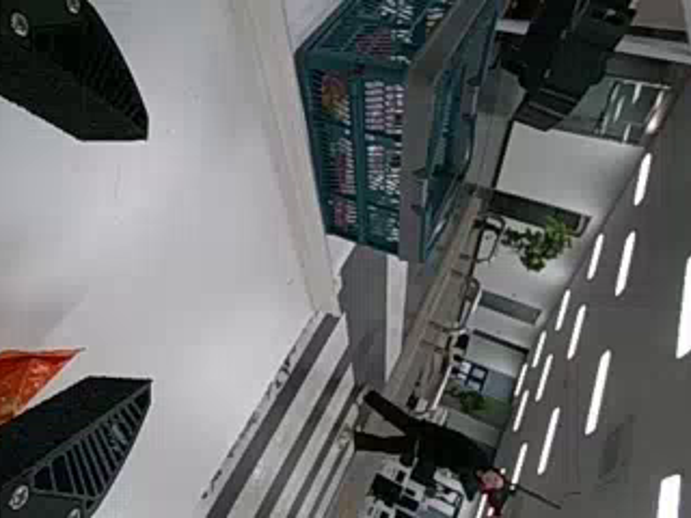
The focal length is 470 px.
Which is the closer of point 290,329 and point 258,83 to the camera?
point 258,83

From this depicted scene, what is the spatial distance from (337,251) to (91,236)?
1.643ft

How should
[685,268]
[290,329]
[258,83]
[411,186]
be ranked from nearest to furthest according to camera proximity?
[258,83] → [411,186] → [290,329] → [685,268]

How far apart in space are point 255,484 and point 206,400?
2.945 m

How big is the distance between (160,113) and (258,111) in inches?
5.17

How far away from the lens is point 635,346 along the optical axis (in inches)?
234.13

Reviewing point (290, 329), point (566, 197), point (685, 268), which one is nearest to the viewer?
point (290, 329)

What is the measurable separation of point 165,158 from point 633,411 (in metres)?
6.074

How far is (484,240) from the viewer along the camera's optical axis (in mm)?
9495

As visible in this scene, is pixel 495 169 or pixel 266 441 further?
pixel 495 169

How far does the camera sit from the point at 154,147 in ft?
1.182

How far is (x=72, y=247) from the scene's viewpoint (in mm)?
318

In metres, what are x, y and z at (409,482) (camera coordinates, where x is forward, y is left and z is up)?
(9.114, -1.216, -4.319)

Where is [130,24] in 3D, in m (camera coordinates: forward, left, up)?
(0.306, 0.145, 0.158)

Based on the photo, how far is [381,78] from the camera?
48.2 centimetres

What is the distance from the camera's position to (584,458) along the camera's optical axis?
6177 mm

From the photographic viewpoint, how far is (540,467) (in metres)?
8.106

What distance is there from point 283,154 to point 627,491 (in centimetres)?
543.9

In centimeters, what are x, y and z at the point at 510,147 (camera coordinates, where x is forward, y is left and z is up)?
(956.2, -329.6, 223.4)

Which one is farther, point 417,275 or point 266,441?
point 417,275

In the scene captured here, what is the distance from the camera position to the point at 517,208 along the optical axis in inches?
387.50

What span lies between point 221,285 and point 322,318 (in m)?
2.765

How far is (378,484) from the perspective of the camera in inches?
341.26
